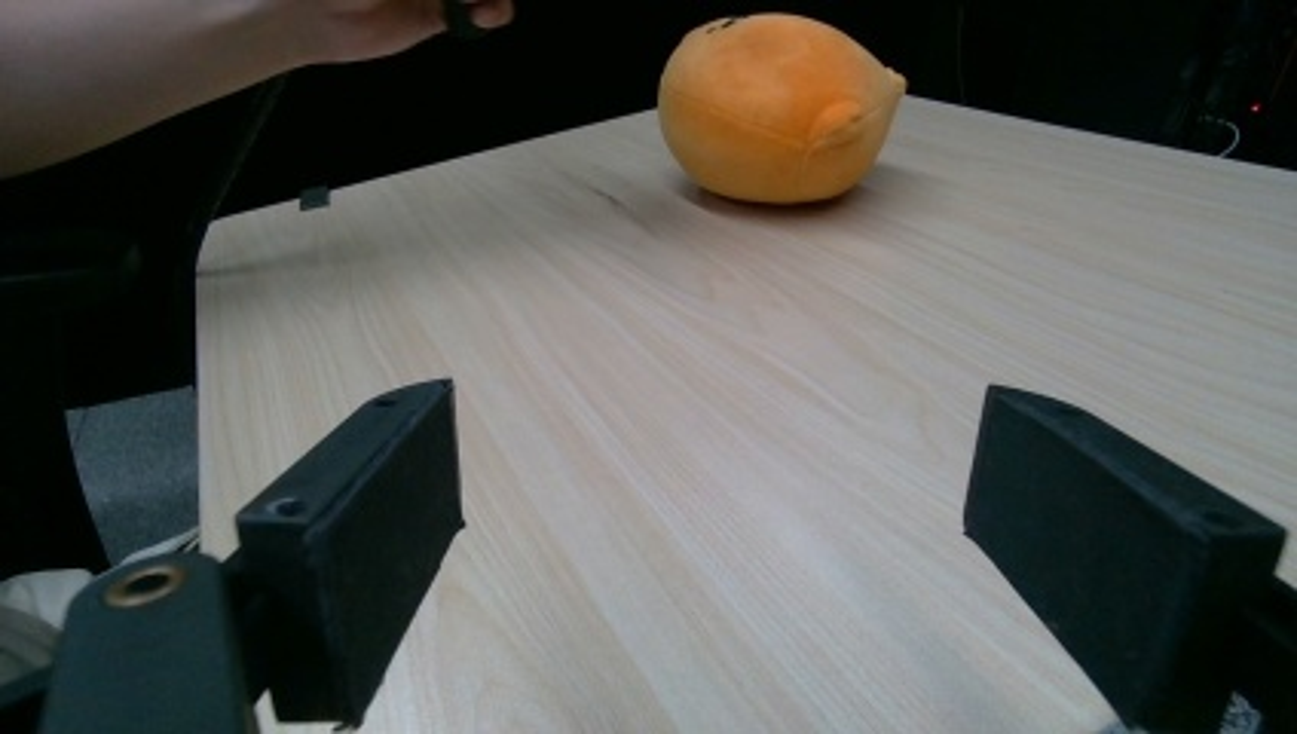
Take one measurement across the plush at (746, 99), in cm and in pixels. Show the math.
Real size ≈ 13.3 cm
Edges: (668, 67), (880, 154)
Apparent size = √((880 - 668)² + (154 - 67)²) = 229 px
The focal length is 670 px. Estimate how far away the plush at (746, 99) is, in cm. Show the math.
Depth = focal length × real size / apparent size = 670 × 13.3 / 229 = 38.9 cm
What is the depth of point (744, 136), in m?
0.368
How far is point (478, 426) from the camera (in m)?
0.268
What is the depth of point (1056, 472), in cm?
8.4
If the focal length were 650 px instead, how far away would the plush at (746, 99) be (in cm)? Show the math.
Depth = focal length × real size / apparent size = 650 × 13.3 / 229 = 37.8 cm
